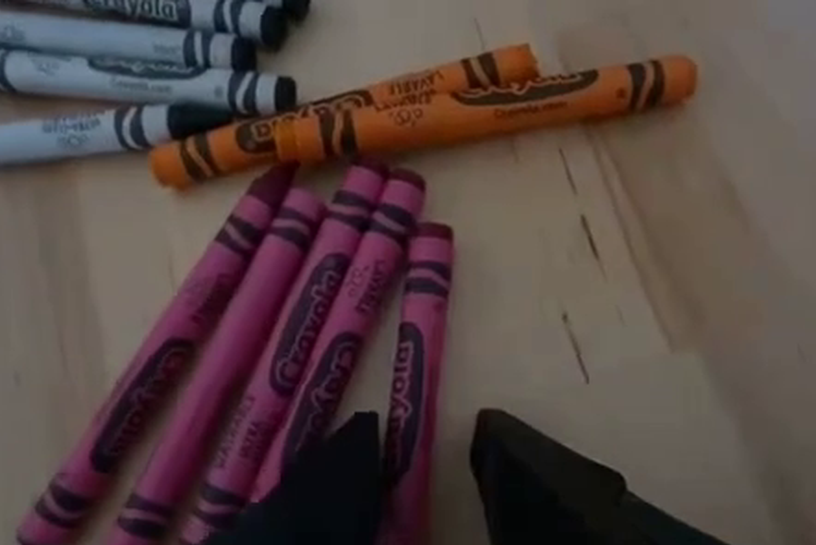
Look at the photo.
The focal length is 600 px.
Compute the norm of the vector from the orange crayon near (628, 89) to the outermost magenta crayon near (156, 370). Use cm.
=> 11
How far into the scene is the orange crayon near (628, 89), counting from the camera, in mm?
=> 116
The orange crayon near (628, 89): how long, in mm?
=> 83
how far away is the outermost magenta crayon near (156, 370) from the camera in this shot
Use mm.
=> 113
